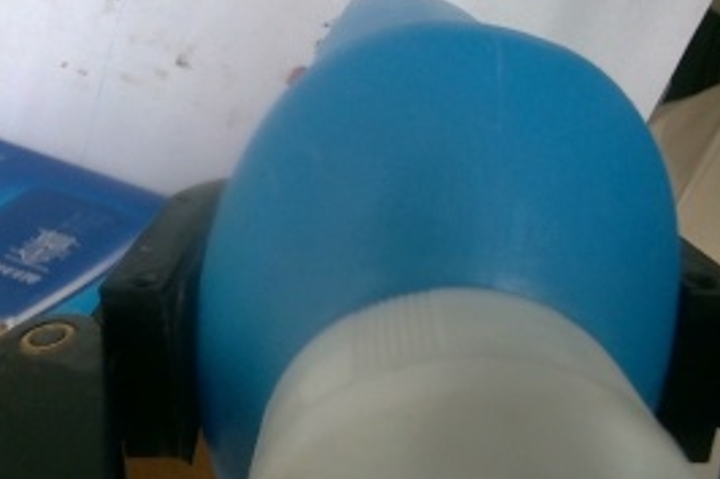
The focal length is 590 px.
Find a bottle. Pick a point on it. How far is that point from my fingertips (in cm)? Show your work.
Where the fingertips would meet: pixel (386, 223), depth ≈ 11.4 cm
Bottle: pixel (437, 312), depth ≈ 6.1 cm
Forward = object depth − fingertip depth = 6.1 − 11.4 = -5.3 cm
Right of the fingertips ≈ 0.1 cm
Down from the fingertips ≈ 0.6 cm
Distance = √(forward² + right² + down²) = √((-5.3)² + 0.1² + 0.6²) = 5.3 cm
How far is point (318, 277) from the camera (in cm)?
7.0
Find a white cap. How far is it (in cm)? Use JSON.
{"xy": [453, 404], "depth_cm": 4.9}
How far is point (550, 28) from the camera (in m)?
0.32
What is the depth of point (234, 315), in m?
0.07
